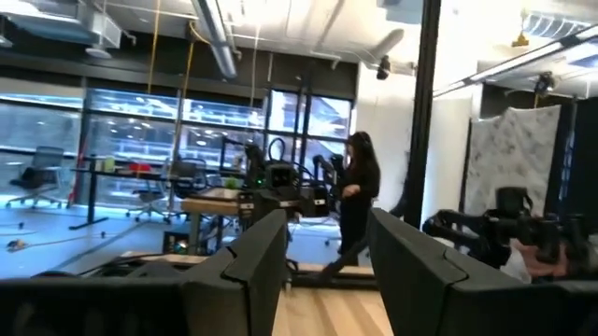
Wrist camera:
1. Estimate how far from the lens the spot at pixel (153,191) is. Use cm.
around 424.5 cm
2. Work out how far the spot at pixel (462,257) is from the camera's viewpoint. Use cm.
around 6.9 cm
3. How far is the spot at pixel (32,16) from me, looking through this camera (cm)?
around 376.1 cm
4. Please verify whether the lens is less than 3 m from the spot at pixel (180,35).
nope
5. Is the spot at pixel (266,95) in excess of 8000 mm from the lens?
nope
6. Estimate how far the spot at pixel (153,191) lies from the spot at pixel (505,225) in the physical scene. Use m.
around 4.332 m
